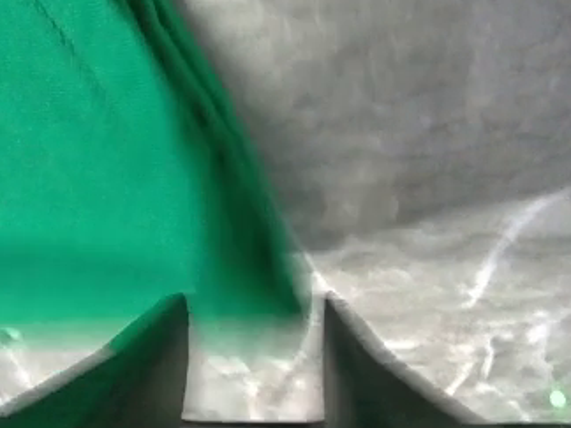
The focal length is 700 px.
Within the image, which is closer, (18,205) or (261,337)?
(18,205)

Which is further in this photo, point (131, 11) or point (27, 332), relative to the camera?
point (27, 332)

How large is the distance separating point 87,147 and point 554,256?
0.106 m

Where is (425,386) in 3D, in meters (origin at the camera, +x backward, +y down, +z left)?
(-0.220, 0.055, -0.045)

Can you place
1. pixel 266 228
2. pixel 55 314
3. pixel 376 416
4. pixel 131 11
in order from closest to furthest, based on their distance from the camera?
pixel 376 416 < pixel 131 11 < pixel 266 228 < pixel 55 314

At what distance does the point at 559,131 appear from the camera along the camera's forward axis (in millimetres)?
128

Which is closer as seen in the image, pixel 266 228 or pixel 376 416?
pixel 376 416

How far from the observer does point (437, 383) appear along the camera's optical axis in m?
0.217

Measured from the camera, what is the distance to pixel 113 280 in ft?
0.612

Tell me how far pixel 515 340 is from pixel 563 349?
13mm

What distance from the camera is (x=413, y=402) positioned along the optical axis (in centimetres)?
8.9

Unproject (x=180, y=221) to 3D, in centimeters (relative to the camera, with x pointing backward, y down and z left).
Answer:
(-16.0, 0.2, 2.4)

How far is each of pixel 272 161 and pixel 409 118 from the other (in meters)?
0.031

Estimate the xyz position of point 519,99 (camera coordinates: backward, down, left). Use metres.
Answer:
(-0.123, -0.020, -0.041)

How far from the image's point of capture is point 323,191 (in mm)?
150

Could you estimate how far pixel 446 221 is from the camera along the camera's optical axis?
0.153 meters

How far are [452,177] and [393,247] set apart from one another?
28 millimetres

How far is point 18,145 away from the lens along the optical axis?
0.147 metres

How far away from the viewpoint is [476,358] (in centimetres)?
20.0

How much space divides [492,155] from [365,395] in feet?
0.210

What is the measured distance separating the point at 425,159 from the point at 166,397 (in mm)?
68

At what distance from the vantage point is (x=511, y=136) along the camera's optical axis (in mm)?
131

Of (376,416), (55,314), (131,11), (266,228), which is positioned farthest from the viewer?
(55,314)
